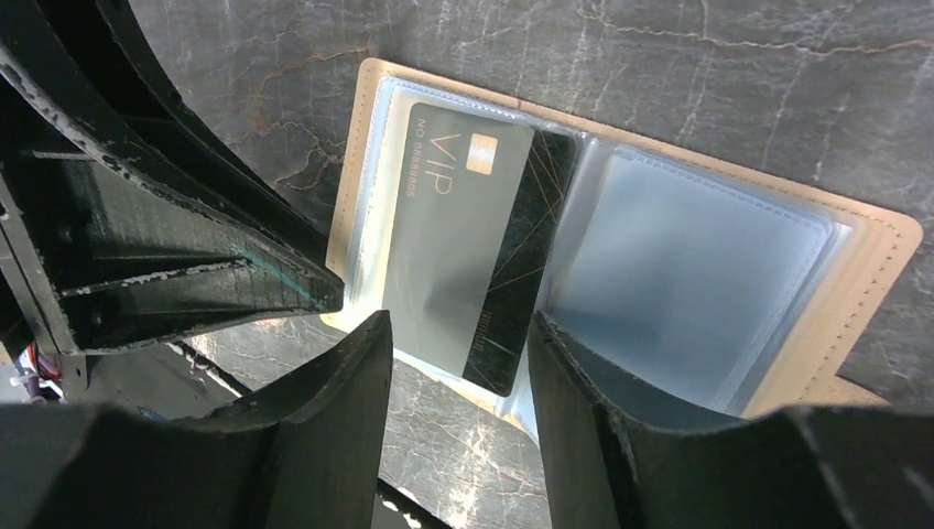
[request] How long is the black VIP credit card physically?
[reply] 8.6 cm
